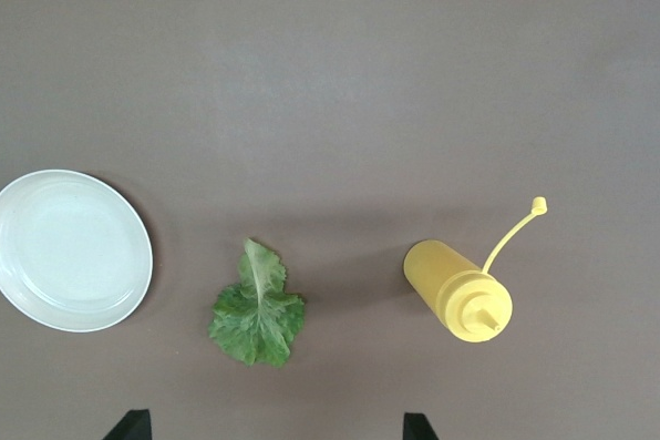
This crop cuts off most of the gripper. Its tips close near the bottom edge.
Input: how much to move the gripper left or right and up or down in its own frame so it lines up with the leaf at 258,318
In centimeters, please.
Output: left by 4.9; down by 4.6
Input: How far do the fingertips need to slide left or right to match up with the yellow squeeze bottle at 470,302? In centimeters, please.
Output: right by 15.2
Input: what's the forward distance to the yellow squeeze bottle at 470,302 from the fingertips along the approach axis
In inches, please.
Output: 8.2
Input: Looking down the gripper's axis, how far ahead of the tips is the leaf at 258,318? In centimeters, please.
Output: 36.7
